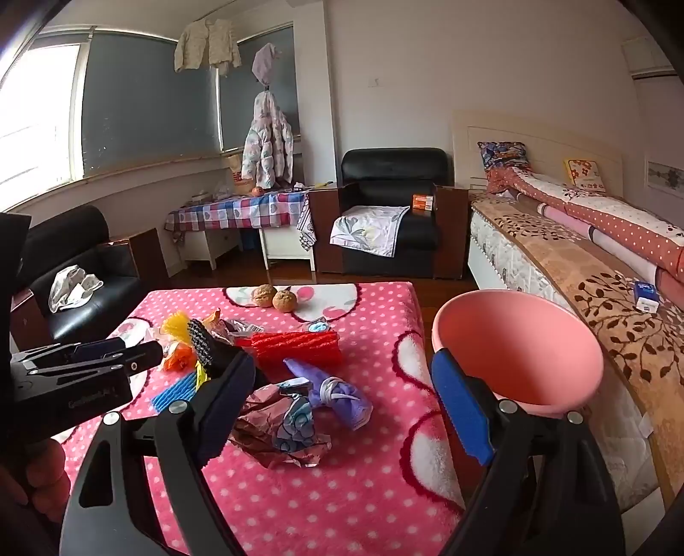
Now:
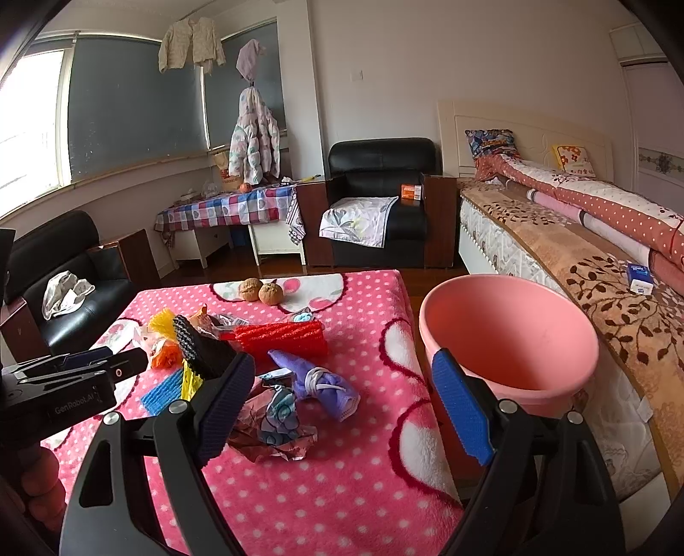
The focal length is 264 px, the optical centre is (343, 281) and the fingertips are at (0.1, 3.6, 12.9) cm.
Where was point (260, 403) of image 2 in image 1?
[277, 410]
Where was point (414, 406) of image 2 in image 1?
[425, 417]
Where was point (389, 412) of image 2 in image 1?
[401, 422]
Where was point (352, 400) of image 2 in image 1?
[365, 410]
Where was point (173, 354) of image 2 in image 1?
[185, 357]
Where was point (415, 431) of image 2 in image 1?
[426, 442]
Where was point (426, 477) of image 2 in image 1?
[435, 486]
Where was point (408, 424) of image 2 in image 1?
[419, 435]
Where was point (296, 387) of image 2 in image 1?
[311, 396]
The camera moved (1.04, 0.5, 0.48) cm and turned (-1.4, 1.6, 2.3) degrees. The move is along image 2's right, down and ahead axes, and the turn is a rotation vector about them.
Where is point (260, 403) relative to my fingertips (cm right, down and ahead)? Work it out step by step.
In image 1: (277, 410)
Lens distortion: too large to triangulate
Depth by eye ≈ 17.0 cm
Right of the camera ≈ -6.0 cm
Down from the camera ≈ 8.8 cm
From the fingertips = (right, down, depth) − fingertips = (-6.0, 8.8, 17.0) − (0.1, 3.6, 12.9) = (-6.1, 5.2, 4.1) cm
Is that point where the fingertips would close? no
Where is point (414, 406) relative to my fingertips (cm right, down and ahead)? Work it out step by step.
In image 1: (425, 417)
Lens distortion: too large to triangulate
Depth by eye ≈ 19.8 cm
Right of the camera ≈ 6.0 cm
Down from the camera ≈ 10.4 cm
From the fingertips = (right, down, depth) − fingertips = (6.0, 10.4, 19.8) − (0.1, 3.6, 12.9) = (5.9, 6.8, 6.9) cm
Is that point where the fingertips would close? no
